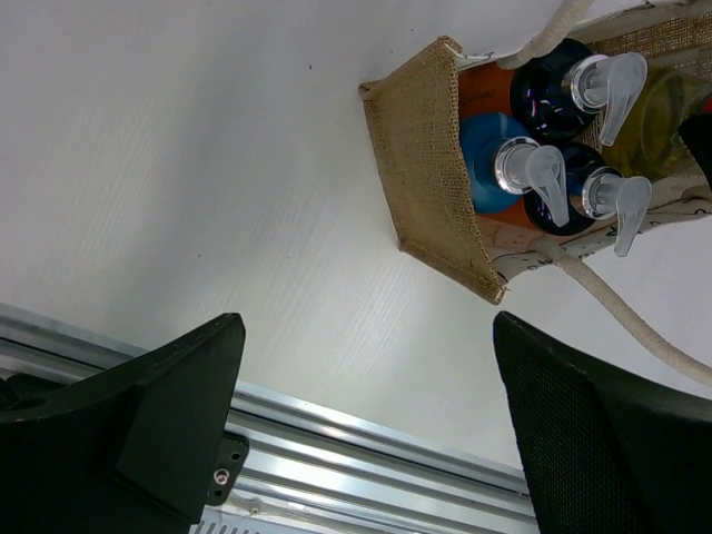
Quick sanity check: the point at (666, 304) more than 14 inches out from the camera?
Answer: yes
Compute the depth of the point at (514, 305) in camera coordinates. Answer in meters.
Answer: 0.427 meters
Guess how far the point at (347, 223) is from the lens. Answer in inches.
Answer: 14.6 inches
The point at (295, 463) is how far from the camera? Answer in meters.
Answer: 0.412 meters
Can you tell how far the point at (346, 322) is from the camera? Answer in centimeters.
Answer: 39.1 centimeters
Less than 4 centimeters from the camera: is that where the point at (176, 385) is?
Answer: no
